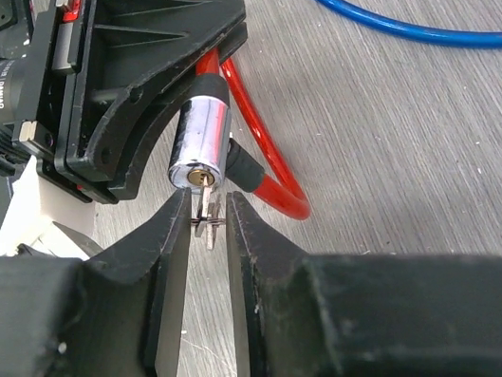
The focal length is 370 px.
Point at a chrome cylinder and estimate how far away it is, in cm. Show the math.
Pixel: (197, 160)
Endpoints: (174, 141), (227, 147)
Span in pixels = sqrt((227 - 174)**2 + (147 - 141)**2) = 53 px
True span ~ 2.3 cm
Distance from the camera = focal length * true span / span in pixels = 370 * 2.3 / 53 = 16.1 cm
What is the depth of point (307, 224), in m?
0.317
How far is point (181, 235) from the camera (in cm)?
10.4
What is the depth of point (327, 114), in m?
0.326
